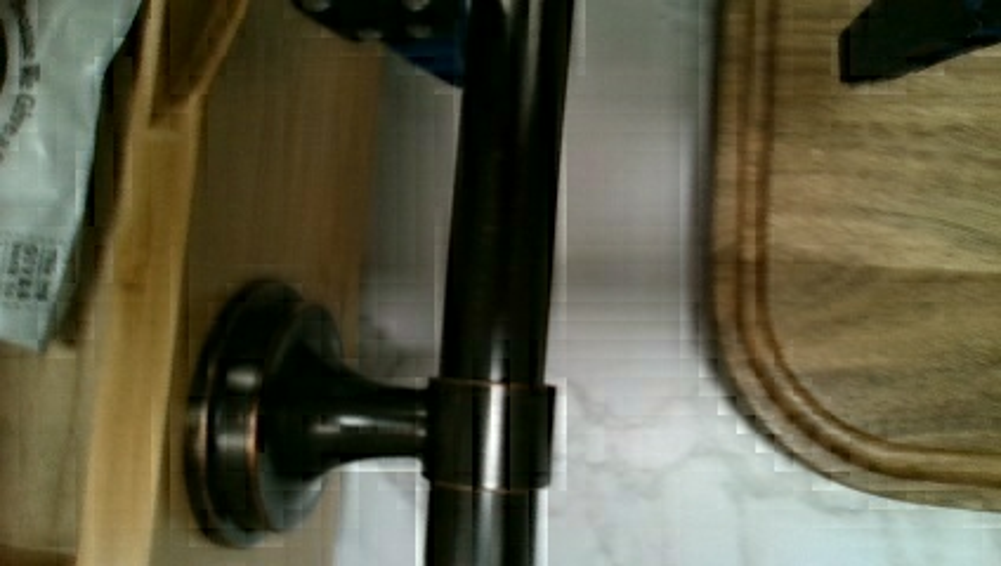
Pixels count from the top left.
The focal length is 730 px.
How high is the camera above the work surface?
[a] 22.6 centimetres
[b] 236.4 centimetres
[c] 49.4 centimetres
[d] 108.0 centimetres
[a]

